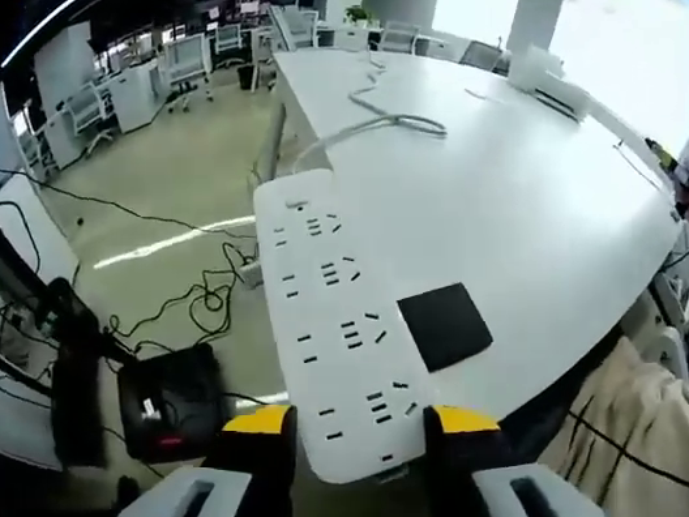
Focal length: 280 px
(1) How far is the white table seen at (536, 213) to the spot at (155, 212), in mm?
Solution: That's roughly 1739 millimeters.
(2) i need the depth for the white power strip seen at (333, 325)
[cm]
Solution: Around 15 centimeters.
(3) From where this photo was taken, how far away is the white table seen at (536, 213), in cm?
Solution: Around 25 centimeters.
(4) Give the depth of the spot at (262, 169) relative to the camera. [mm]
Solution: 1075 millimeters.
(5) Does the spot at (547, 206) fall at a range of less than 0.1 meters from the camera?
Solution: no
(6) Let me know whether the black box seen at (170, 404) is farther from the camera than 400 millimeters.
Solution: yes
